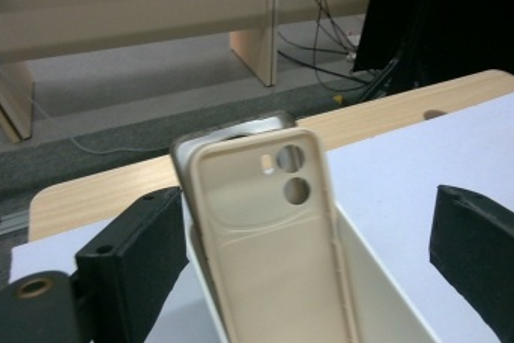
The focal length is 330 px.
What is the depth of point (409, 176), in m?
0.38
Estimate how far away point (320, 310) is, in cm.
21.9
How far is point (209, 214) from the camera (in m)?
0.19
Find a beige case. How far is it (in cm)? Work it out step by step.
Pixel: (259, 178)
Endpoints: (209, 266), (337, 240)
Size in pixels = sqrt((337 - 209)**2 + (266 - 240)**2) = 131 px
Actual size ~ 8.4 cm
Distance from the camera = focal length * actual size / size in pixels = 330 * 8.4 / 131 = 21.2 cm
